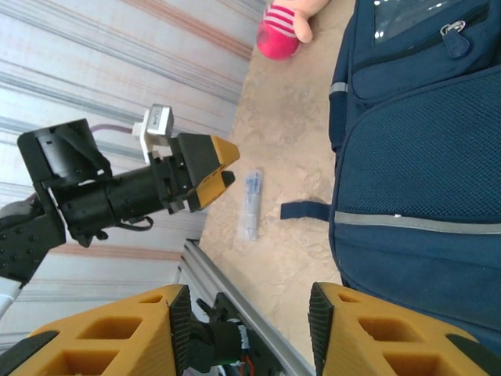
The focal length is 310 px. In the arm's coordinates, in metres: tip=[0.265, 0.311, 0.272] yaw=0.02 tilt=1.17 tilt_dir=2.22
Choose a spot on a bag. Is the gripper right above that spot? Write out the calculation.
Bag: pixel (415, 127)
Going straight down, the gripper lands at: (461, 301)
Gap right in the image: about -0.006 m
Gap up in the image: about 0.117 m
Image right, in the arm's axes = (cos(yaw), sin(yaw)) = (cos(0.02), sin(0.02)) = (1.000, 0.020)
Image up, in the arm's axes = (-sin(yaw), cos(yaw)) = (-0.020, 1.000)
Move = gap right * image right + gap up * image up = -0.006 * (1.000, 0.020) + 0.117 * (-0.020, 1.000) = (-0.008, 0.117) m
Goal = tip + move = (0.265, 0.311) + (-0.008, 0.117) = (0.257, 0.428) m
Length of the move = sqrt((-0.008)^2 + 0.117^2) = 0.117 m
Lined up (within 0.02 m)? 0.117 >= 0.02, so no
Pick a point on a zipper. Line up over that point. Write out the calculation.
Zipper: pixel (448, 34)
Going straight down, the gripper lands at: (461, 301)
Gap right in the image: about 0.026 m (measured parallel to the ground, though from here the point appears left of the landing spot)
Gap up in the image: about 0.190 m
Image right, in the arm's axes = (cos(yaw), sin(yaw)) = (cos(0.02), sin(0.02)) = (1.000, 0.020)
Image up, in the arm's axes = (-sin(yaw), cos(yaw)) = (-0.020, 1.000)
Move = gap right * image right + gap up * image up = 0.026 * (1.000, 0.020) + 0.190 * (-0.020, 1.000) = (0.022, 0.191) m
Goal = tip + move = (0.265, 0.311) + (0.022, 0.191) = (0.287, 0.502) m
Length of the move = sqrt(0.022^2 + 0.191^2) = 0.192 m
Already lined up (within 0.02 m)? 0.192 >= 0.02, so no
